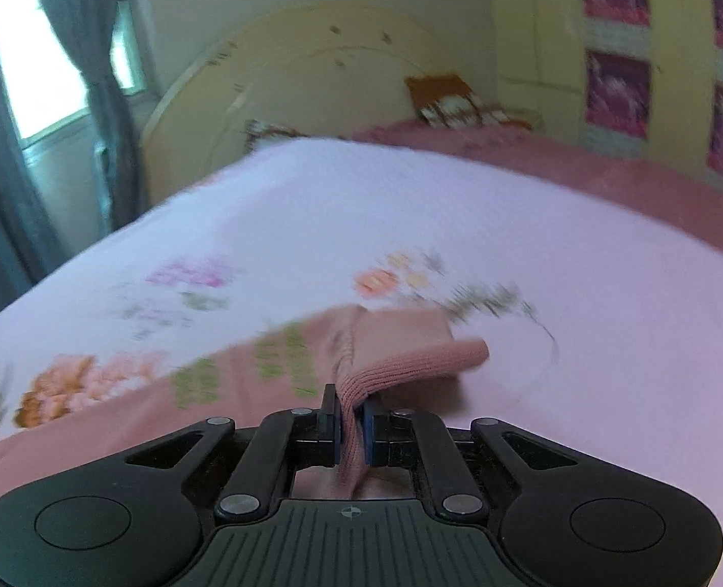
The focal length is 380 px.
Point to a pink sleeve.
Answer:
[403, 354]

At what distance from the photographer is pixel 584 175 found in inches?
46.38

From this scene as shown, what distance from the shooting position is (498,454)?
72 mm

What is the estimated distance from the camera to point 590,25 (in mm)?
1343

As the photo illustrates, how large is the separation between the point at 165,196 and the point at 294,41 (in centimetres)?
74.7

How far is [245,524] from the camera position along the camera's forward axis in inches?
2.03

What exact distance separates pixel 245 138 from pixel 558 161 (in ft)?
3.961

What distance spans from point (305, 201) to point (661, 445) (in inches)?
15.51

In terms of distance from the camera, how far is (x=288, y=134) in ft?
4.100

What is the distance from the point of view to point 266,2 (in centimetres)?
108.4

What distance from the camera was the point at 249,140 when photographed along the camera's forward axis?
125.0 centimetres

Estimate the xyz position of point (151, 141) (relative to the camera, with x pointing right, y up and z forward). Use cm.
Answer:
(-69.2, 50.8, 104.3)

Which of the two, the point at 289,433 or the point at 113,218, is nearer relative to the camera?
the point at 289,433

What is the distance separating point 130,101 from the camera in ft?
3.203

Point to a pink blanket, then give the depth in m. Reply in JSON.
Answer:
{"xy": [580, 170], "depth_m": 1.221}

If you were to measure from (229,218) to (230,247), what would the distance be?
0.069 metres

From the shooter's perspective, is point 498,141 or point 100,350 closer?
point 100,350

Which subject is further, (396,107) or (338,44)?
(396,107)

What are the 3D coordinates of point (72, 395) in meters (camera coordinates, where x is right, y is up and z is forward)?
(-0.232, -0.081, 0.231)
